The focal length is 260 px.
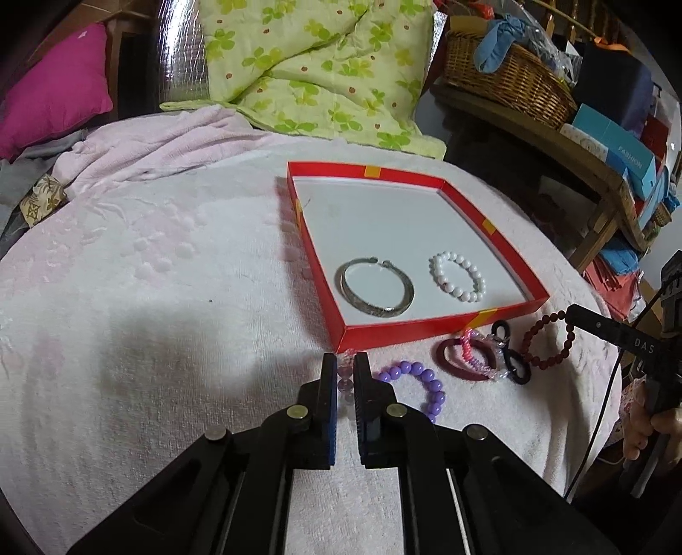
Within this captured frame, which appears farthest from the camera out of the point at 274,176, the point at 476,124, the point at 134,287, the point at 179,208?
the point at 476,124

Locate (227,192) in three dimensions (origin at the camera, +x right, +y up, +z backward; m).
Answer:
(-0.143, 0.127, -0.293)

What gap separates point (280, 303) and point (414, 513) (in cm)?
17.7

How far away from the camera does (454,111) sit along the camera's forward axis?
84.9cm

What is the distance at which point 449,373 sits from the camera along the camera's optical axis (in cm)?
18.2

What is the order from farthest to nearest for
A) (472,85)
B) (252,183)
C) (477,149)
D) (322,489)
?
(477,149) > (472,85) > (252,183) > (322,489)

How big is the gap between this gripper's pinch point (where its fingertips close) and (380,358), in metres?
0.06

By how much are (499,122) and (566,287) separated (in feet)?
1.82

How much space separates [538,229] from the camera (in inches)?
20.16

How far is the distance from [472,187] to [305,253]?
1.700ft

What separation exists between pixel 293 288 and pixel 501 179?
1.03m

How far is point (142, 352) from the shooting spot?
0.14 m

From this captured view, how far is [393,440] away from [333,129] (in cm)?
66.9

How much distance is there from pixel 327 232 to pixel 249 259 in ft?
0.27

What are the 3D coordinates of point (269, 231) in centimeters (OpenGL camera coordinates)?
(-7.2, 6.3, -25.5)

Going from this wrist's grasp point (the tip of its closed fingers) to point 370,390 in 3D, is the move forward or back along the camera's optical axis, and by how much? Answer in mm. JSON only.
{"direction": "back", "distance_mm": 42}

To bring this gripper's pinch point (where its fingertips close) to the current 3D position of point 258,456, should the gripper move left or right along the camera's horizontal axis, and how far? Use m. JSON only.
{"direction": "left", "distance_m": 0.020}

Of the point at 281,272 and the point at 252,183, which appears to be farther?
the point at 252,183

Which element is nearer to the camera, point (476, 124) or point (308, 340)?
point (308, 340)

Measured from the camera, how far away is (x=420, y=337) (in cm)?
19.2

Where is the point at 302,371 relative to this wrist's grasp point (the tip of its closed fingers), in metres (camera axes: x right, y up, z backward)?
(-0.025, -0.017, -0.035)

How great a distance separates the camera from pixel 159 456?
10.3 cm

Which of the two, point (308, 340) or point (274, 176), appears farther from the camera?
point (274, 176)

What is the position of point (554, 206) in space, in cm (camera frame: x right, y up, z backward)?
(73.8, 30.0, -64.4)

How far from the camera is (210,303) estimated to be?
0.19 metres

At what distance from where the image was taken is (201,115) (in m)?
0.36

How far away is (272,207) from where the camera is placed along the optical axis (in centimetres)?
28.2
